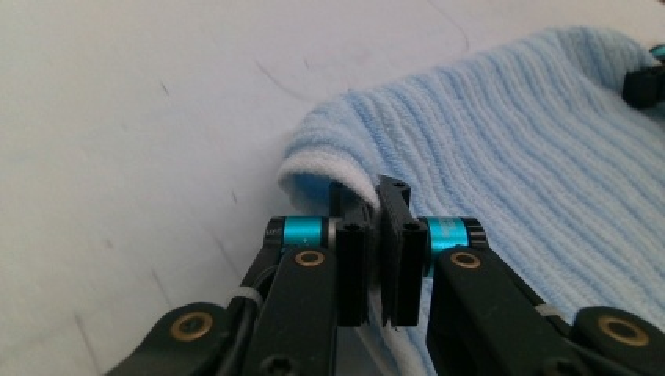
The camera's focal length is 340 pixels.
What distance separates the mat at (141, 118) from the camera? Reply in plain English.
Somewhere near 12.5 centimetres.
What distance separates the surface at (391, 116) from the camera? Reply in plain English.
Somewhere near 13.4 centimetres.
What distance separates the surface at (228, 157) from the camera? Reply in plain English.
Somewhere near 12.5 centimetres.
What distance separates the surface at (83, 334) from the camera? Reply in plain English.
Somewhere near 8.6 centimetres.
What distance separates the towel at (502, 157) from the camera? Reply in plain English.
Somewhere near 16.3 centimetres.
